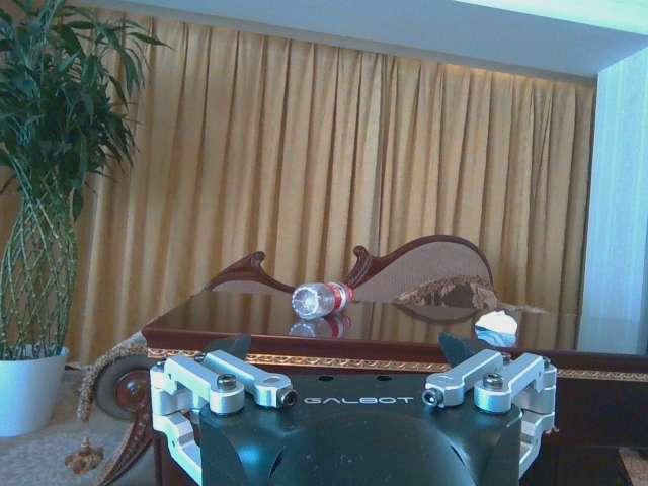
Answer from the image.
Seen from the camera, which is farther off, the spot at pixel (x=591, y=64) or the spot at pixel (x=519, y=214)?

I think the spot at pixel (x=519, y=214).

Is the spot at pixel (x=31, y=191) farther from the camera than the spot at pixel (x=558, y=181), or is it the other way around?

The spot at pixel (x=558, y=181) is further away.

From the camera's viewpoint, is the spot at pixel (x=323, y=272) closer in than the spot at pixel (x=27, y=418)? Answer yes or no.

No.

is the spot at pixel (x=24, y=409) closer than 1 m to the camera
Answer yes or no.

No.

